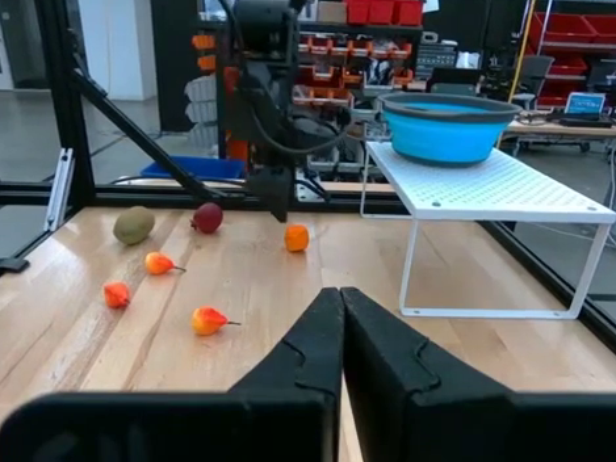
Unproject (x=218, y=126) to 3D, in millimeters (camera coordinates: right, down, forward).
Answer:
(-569, -663, 2685)

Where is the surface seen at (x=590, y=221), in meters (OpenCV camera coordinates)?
(0.301, -0.010, 0.458)

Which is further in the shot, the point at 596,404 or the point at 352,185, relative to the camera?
the point at 352,185

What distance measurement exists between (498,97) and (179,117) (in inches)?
104.60

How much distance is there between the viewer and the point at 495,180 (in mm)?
545

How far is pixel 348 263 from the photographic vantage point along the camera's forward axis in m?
0.612

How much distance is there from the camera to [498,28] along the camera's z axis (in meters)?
4.068

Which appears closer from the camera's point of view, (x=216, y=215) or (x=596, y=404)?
(x=596, y=404)

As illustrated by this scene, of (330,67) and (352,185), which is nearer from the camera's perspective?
(352,185)

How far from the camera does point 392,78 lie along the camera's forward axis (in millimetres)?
2258

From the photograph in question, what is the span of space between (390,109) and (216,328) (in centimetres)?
36.3

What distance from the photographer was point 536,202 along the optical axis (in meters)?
0.475

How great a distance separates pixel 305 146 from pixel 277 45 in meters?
0.124

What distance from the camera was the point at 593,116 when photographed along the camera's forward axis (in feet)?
7.994

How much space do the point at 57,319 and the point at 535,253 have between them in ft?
2.089

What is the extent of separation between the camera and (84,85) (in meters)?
0.674

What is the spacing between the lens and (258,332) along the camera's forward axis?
1.501 ft

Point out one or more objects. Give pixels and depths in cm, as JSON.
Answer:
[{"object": "small orange ball", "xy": [294, 236], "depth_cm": 62.8}]
